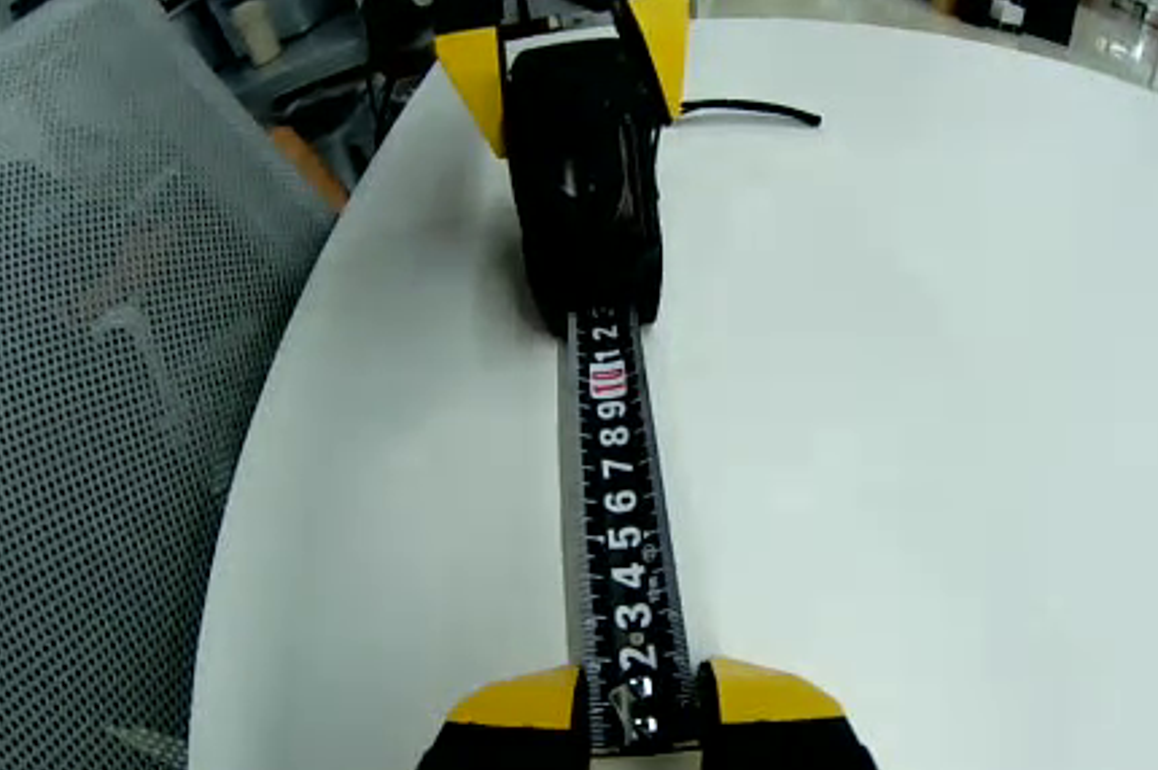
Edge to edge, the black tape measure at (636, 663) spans 2.2 cm.
